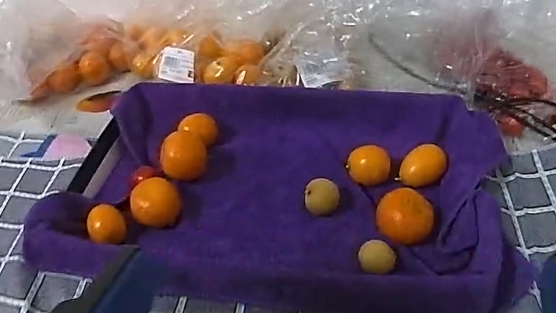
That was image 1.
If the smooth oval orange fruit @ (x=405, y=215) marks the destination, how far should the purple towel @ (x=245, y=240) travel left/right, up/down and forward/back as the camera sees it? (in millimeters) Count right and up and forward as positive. [+118, +23, -14]
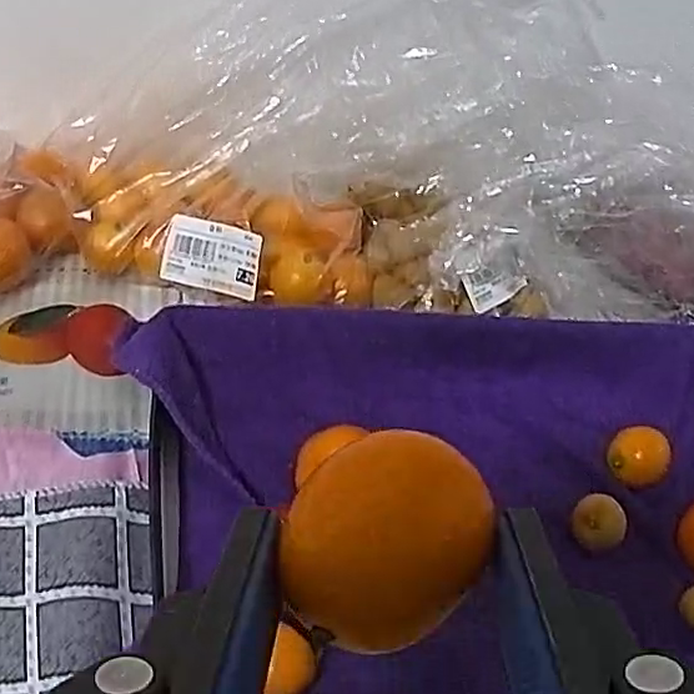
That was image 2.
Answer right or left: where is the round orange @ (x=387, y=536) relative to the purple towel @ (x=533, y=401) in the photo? left
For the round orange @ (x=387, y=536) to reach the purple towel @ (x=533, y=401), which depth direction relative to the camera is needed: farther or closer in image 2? farther
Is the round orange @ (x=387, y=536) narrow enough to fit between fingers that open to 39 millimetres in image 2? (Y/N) Y
